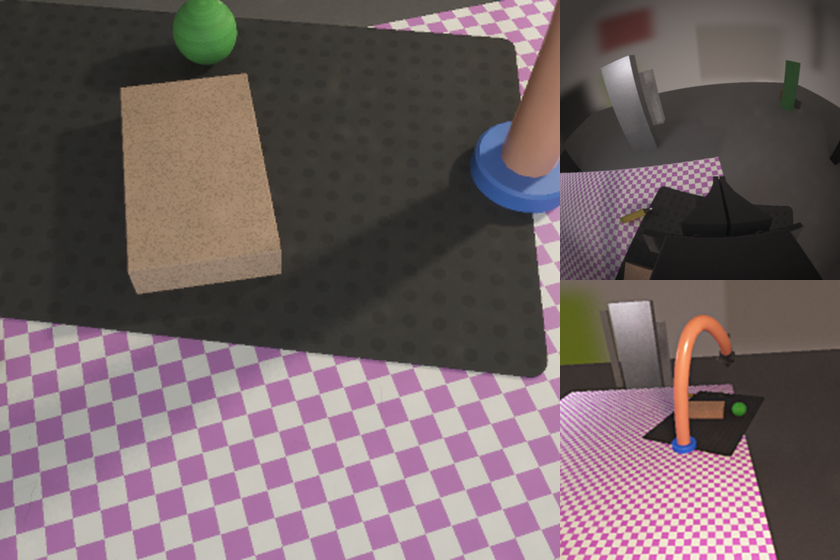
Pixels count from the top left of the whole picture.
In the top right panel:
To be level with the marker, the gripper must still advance 7.9cm.
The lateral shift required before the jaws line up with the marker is 20.8cm to the left.
